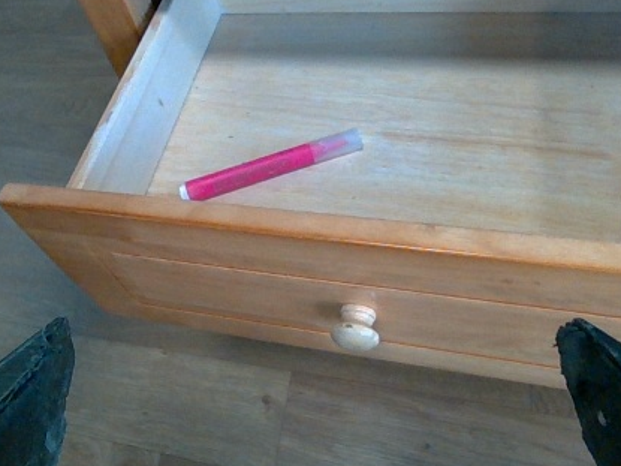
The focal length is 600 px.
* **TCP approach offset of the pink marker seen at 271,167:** 290 mm
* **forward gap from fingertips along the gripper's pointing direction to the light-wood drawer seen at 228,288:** 184 mm
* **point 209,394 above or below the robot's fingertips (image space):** below
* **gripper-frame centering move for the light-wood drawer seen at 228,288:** 24 mm to the left; 137 mm down
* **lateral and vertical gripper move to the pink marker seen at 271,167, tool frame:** 1 mm to the right; 116 mm down
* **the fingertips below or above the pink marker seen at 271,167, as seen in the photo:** below
